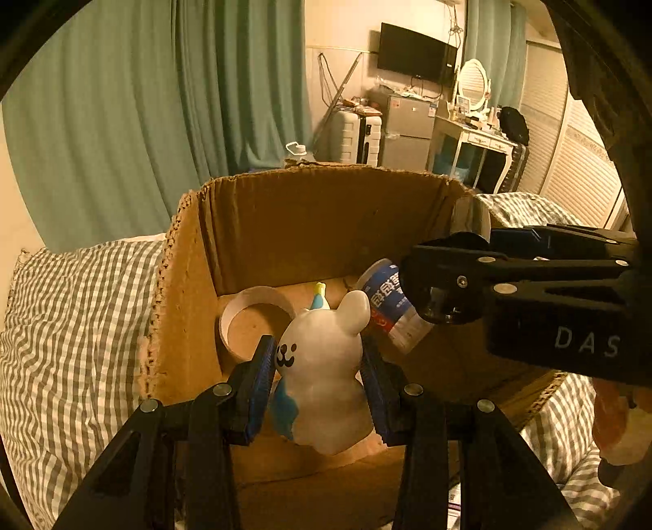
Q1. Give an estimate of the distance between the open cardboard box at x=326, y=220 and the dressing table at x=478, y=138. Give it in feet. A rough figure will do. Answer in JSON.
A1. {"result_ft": 7}

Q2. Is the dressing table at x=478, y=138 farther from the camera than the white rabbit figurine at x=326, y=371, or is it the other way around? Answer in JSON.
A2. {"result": "dressing table"}

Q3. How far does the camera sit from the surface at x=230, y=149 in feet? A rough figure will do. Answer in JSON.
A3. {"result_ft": 6}

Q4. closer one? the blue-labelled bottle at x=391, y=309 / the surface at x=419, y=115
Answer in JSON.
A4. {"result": "blue-labelled bottle at x=391, y=309"}

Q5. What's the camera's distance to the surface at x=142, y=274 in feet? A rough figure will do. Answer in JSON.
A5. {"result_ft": 1}

